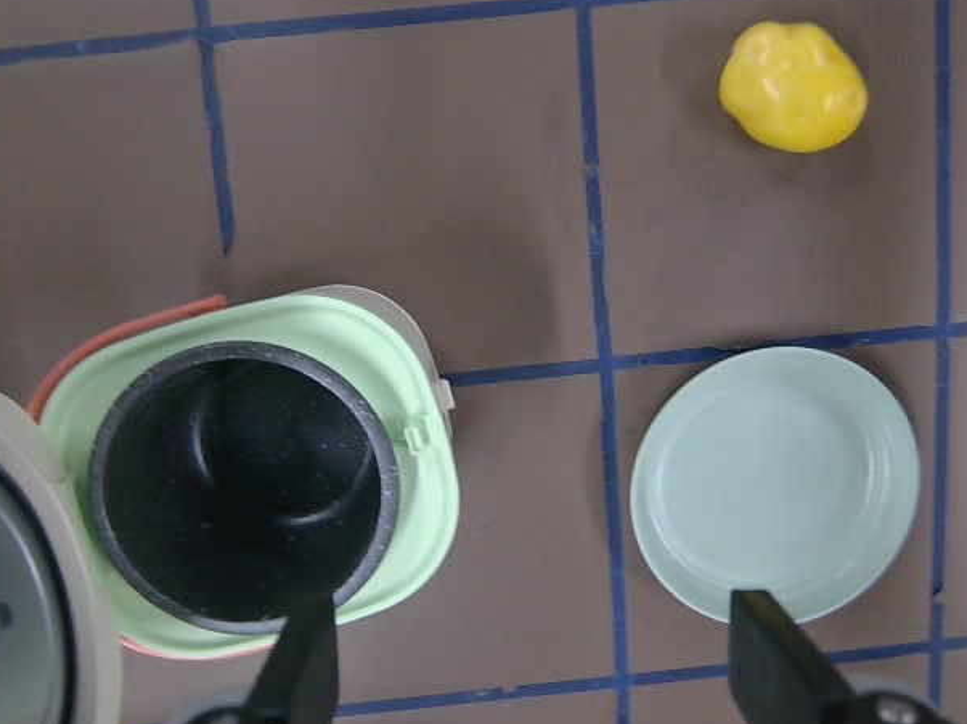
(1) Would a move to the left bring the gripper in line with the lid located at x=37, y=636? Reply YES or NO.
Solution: YES
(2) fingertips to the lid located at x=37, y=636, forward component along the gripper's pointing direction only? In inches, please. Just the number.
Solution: 5.4
